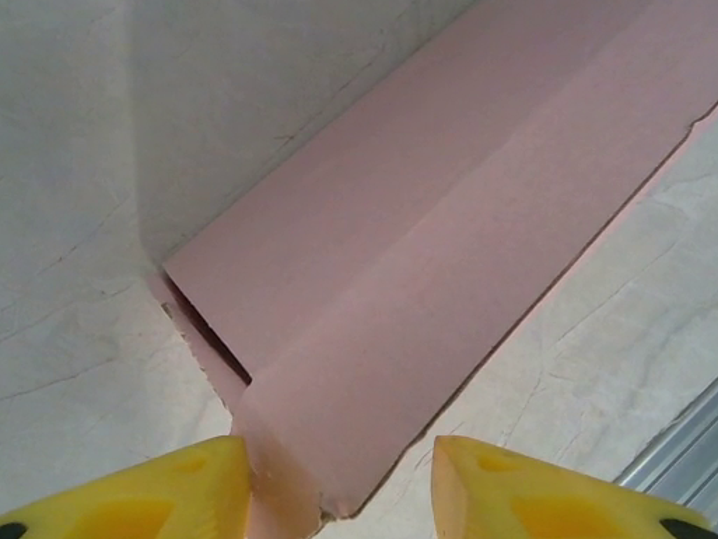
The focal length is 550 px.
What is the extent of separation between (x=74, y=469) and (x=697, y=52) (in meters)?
0.235

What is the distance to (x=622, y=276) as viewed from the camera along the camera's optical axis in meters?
0.308

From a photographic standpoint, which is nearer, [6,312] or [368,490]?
[368,490]

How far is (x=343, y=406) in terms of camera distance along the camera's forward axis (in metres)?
0.087

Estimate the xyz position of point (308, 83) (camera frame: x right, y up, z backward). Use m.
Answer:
(-0.021, 0.079, -0.231)

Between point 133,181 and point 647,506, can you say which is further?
point 133,181

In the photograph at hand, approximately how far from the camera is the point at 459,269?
0.099 m

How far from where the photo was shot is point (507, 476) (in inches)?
2.98

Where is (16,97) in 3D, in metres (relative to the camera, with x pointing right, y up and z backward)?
(-0.123, 0.062, -0.189)

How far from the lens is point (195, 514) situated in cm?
6.5

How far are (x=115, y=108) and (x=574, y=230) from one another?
0.175 metres

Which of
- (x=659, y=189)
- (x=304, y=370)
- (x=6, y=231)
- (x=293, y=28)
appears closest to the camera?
(x=304, y=370)

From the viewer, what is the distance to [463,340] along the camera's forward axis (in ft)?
0.299

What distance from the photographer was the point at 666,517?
6.6 centimetres

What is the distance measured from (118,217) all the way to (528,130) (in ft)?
0.516

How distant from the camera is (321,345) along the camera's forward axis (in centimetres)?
9.5

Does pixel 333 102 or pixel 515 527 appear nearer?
pixel 515 527

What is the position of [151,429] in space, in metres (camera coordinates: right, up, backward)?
(-0.083, -0.064, -0.217)

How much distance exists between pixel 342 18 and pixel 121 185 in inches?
4.60

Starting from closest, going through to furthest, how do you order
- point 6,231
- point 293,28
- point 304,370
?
point 304,370
point 6,231
point 293,28

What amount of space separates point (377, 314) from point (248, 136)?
0.490ft

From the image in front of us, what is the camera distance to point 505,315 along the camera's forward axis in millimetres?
93

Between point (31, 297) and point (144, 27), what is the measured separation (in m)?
0.110
